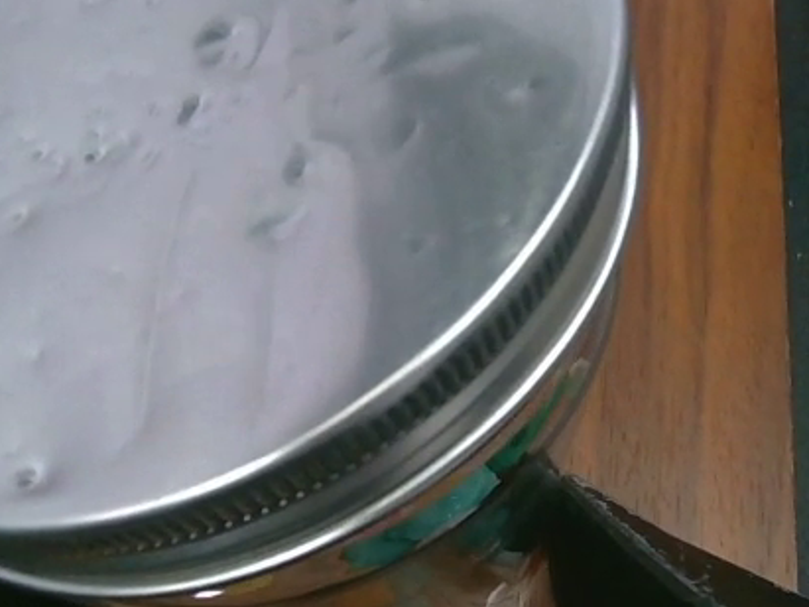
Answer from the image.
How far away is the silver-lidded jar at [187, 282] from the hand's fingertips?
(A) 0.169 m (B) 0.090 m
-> B
